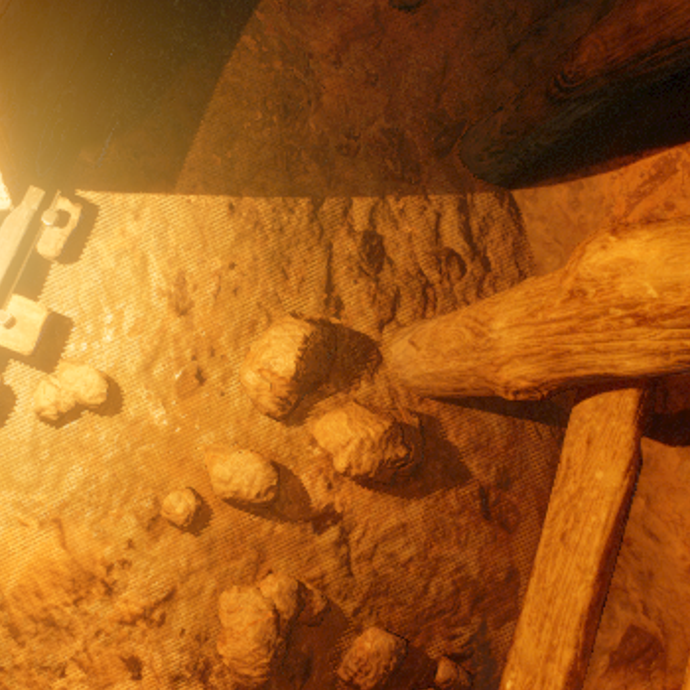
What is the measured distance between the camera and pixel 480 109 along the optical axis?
3.29 m

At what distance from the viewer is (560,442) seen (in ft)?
9.63

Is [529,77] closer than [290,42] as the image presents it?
No

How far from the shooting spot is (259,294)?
268cm

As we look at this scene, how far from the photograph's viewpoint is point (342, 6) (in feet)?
10.0

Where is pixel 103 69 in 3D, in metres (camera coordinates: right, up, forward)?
(-0.95, 1.08, 2.34)

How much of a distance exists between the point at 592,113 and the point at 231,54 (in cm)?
147

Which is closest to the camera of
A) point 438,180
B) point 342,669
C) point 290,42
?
point 342,669

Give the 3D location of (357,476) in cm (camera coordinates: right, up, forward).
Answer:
(3, -52, 255)

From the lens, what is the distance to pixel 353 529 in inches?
104

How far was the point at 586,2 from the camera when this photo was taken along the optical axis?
126 inches

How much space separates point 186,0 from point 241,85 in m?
0.43

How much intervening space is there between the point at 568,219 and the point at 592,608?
180 centimetres

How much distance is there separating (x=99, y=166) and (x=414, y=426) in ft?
5.51

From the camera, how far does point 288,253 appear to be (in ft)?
9.15

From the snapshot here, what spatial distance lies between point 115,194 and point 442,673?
2.38 meters

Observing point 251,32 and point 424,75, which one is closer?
point 251,32

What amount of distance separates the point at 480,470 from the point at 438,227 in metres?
1.13

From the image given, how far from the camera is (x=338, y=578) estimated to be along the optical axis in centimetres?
267

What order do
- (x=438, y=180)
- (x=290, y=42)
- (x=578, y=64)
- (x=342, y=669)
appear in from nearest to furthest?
(x=578, y=64) < (x=342, y=669) < (x=290, y=42) < (x=438, y=180)

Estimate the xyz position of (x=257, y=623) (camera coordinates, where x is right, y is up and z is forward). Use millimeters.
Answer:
(-345, -1056, 2367)

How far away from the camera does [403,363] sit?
110 inches

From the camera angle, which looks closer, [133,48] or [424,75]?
[133,48]
